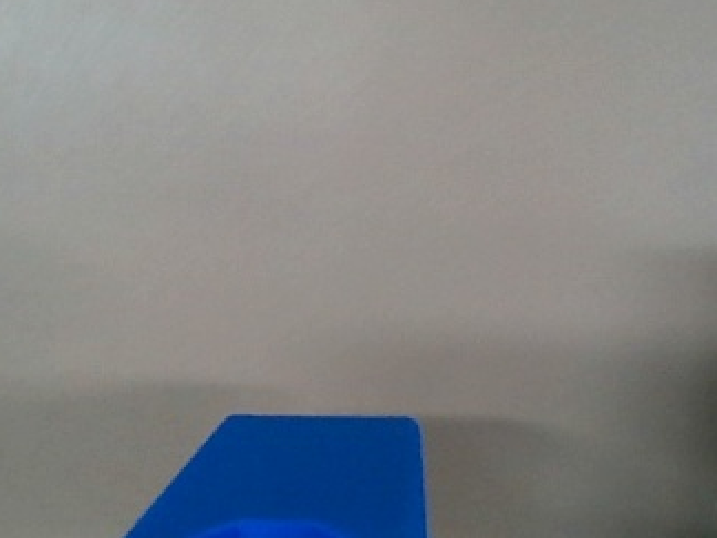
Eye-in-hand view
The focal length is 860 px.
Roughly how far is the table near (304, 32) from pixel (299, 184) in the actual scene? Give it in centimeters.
I get 4.4 centimeters.
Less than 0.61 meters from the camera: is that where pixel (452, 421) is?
yep
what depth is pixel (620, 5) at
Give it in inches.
Estimated at 9.5 inches.
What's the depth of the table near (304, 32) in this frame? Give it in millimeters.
Somewhere near 244 millimeters.
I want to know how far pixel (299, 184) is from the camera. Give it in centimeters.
Somewhere near 24.9 centimeters.
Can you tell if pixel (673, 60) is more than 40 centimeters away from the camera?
nope
